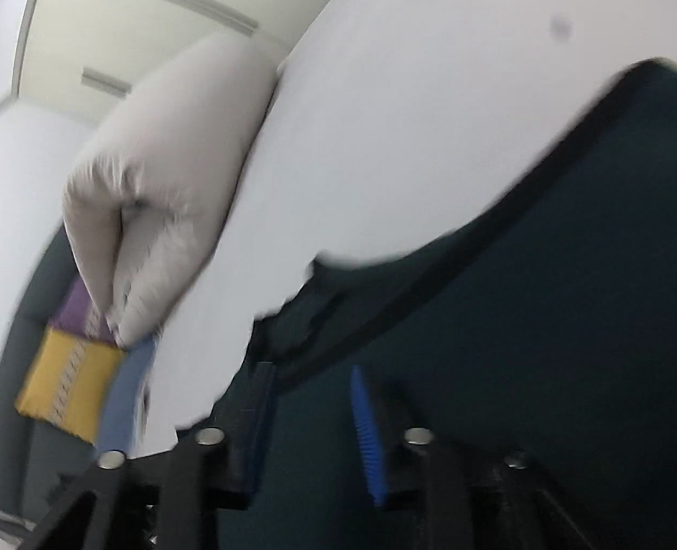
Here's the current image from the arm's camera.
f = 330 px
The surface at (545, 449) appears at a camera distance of 0.075 m.
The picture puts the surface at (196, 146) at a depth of 0.567 m.
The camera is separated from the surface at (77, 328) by 1.048 m.
